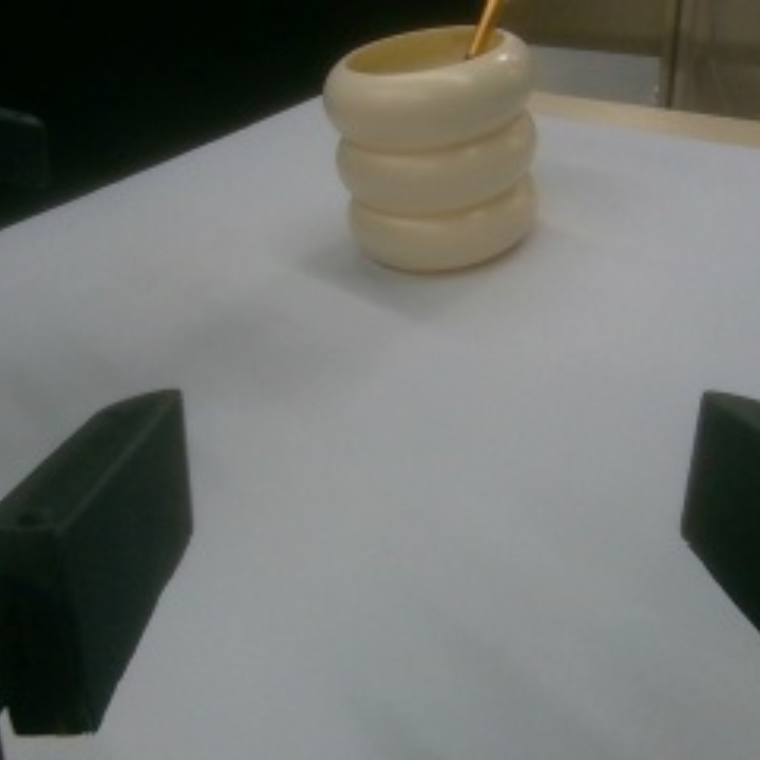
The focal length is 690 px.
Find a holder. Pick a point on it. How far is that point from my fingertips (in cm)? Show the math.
Where the fingertips would meet: at (426, 420), depth ≈ 11.2 cm
Holder: at (432, 147), depth ≈ 31.3 cm
Ahead = object depth - fingertip depth = 31.3 - 11.2 = 20.1 cm
Right of the fingertips ≈ 1.8 cm
Down from the fingertips ≈ -11.2 cm
Distance = √(ahead² + right² + down²) = √(20.1² + 1.8² + (-11.2)²) = 23.1 cm
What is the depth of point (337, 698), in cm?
18.9
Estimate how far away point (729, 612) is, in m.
0.189
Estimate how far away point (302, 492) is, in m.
0.252
